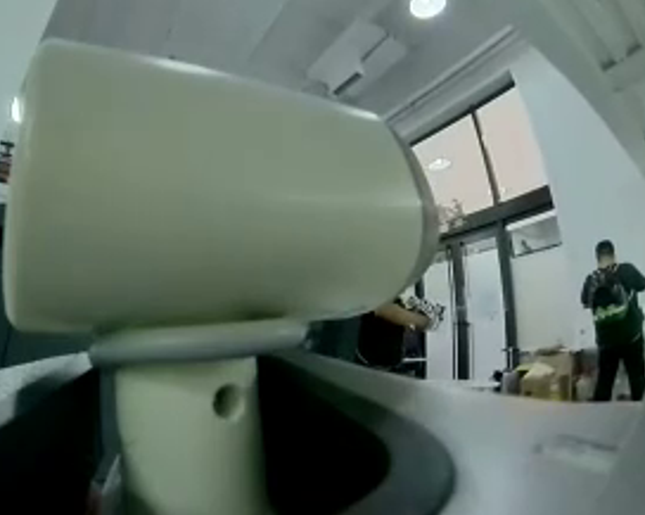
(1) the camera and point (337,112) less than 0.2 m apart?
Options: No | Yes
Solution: Yes
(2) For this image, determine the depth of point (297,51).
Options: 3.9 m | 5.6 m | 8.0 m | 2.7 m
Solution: 5.6 m
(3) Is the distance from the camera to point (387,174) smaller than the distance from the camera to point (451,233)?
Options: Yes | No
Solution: Yes
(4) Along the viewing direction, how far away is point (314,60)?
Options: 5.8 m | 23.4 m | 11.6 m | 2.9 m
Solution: 5.8 m
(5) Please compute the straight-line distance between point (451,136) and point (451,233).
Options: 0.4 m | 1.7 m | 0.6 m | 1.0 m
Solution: 1.7 m
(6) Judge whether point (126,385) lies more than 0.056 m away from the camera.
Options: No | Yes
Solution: Yes
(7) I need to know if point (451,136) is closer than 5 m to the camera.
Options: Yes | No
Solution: No
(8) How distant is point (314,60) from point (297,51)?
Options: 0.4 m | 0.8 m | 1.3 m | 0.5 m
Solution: 0.4 m
